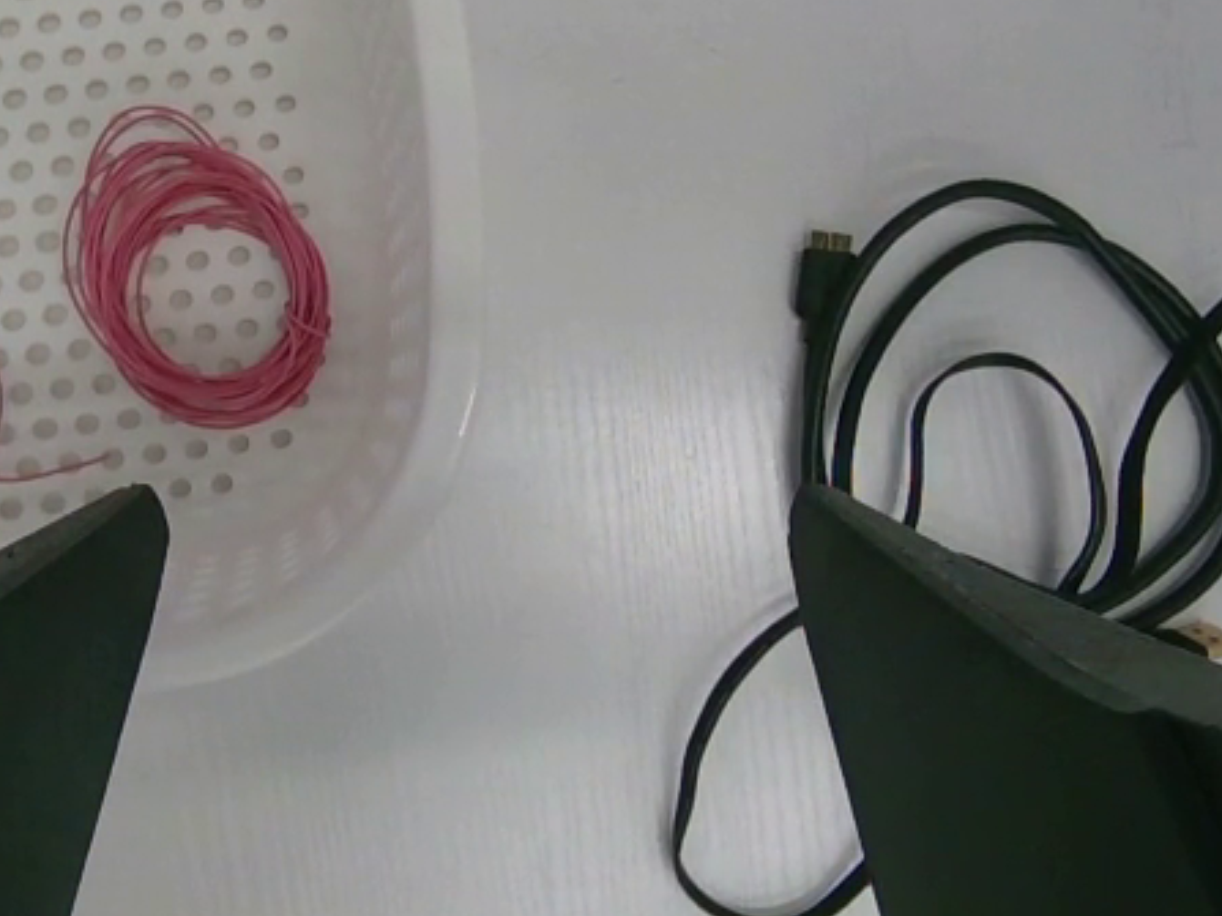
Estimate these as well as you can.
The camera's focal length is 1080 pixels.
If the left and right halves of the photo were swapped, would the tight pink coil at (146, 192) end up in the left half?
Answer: no
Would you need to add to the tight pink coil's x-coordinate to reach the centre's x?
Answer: yes
